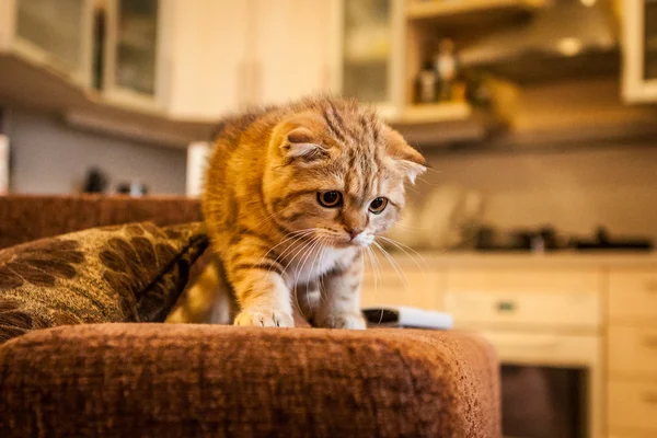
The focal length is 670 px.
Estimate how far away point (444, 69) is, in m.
3.078
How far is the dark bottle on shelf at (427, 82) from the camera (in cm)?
313.1
